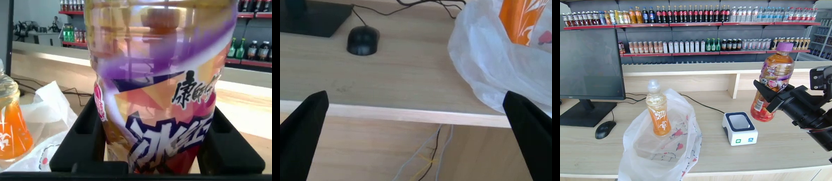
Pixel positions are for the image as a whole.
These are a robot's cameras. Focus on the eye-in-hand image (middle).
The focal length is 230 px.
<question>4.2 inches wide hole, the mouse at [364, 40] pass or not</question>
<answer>yes</answer>
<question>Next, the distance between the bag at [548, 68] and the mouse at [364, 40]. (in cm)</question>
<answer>26.3 centimeters</answer>
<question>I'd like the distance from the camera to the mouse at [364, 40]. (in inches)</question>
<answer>14.6 inches</answer>
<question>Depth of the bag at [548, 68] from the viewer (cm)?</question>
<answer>21.3 centimeters</answer>
